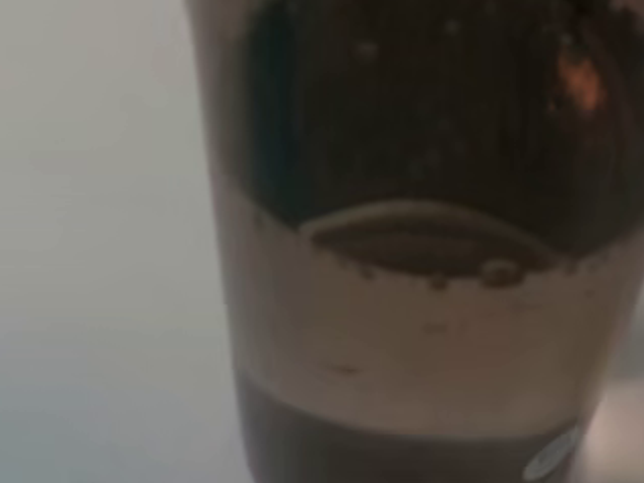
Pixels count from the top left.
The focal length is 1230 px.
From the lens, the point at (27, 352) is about 25.7 centimeters away.
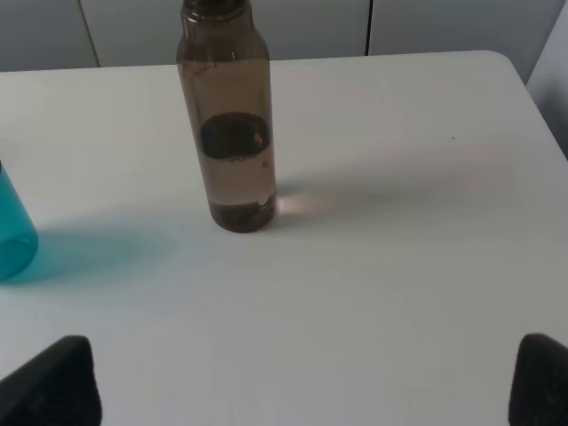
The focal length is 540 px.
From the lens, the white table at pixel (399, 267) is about 45.7 centimeters away.
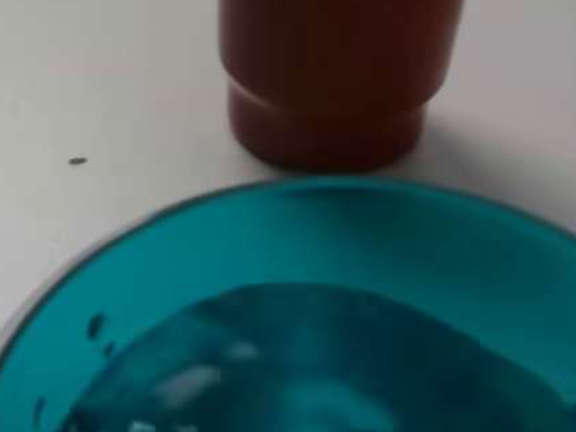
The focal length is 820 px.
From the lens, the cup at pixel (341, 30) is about 23.5 centimeters away.
